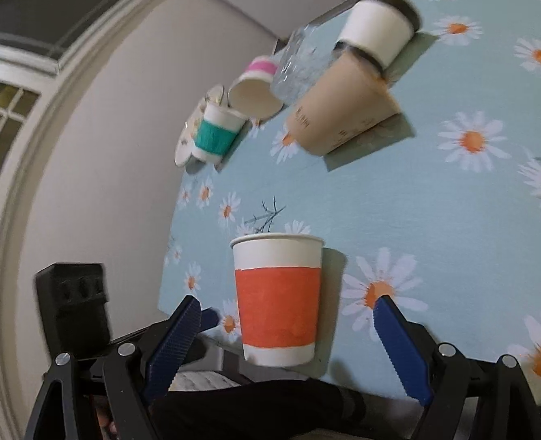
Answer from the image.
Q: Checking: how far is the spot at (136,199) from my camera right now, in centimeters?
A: 72.6 centimeters
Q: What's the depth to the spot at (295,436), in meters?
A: 0.348 meters
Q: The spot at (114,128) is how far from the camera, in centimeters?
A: 68.6 centimeters
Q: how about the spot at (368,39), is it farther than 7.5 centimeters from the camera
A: yes
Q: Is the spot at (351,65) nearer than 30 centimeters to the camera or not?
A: yes
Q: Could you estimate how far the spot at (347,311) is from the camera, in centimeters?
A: 17.1 centimeters
